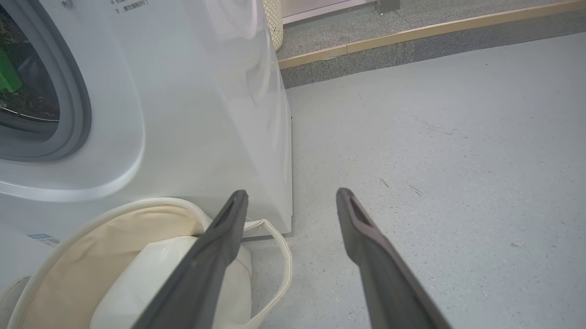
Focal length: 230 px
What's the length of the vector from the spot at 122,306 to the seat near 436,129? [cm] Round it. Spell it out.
seat not found
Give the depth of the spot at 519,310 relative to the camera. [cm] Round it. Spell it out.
thirty-three centimetres
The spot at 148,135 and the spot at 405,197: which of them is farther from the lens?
the spot at 405,197
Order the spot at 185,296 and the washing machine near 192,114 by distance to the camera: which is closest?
the spot at 185,296
